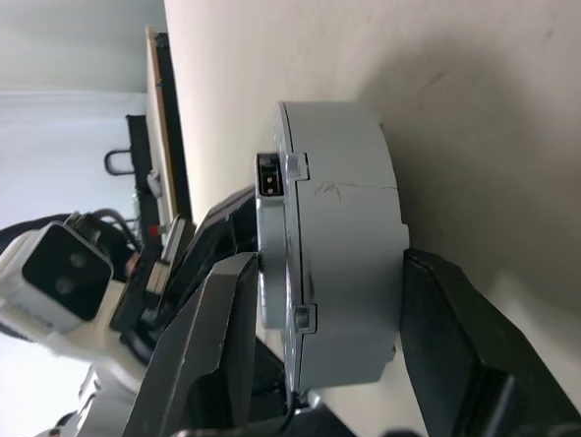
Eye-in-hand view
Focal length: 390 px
Q: Tell me if the small rectangular socket @ [268, 177] is beyond 9 in from the camera. True or false?
A: False.
Q: Which of these two is further from the camera: the spot at pixel [347, 179], the spot at pixel [484, 368]?
A: The spot at pixel [347, 179].
Q: Next, the distance between the small rectangular socket @ [268, 177] and the spot at pixel [390, 284].
A: About 1.6 in.
Q: The spot at pixel [349, 104] and the spot at pixel [347, 179]: distance?
A: About 1.1 in.
Q: Would you say the spot at pixel [349, 104] is behind the spot at pixel [345, 248], depth-wise, from the camera's view? True or false?
A: True.
Q: camera to the spot at pixel [390, 284] distance pls
A: About 3.5 in.
